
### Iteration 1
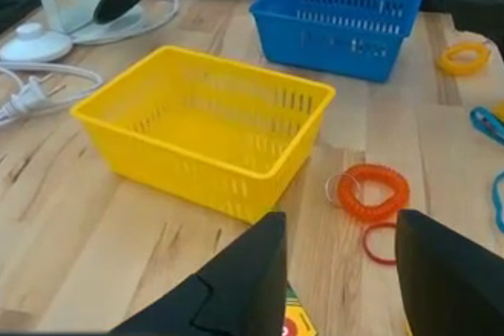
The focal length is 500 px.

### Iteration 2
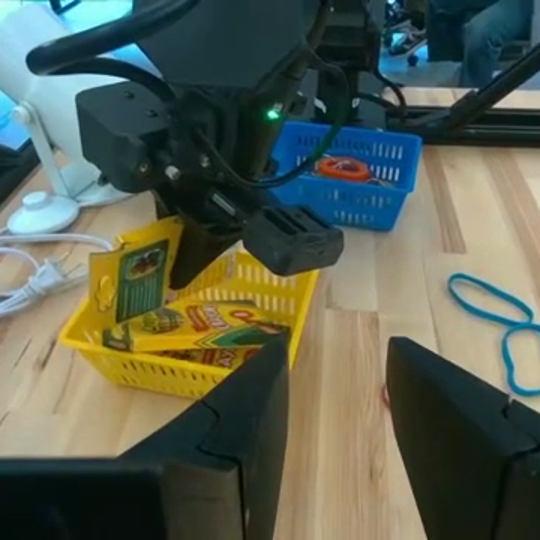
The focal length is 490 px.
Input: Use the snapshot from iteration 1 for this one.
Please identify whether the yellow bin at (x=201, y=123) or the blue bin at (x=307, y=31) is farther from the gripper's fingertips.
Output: blue bin
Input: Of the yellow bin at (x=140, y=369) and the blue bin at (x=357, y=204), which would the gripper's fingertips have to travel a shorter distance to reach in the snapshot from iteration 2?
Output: yellow bin
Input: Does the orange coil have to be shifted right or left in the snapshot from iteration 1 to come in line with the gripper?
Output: left
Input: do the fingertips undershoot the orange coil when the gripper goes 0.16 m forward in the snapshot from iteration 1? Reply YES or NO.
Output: YES.
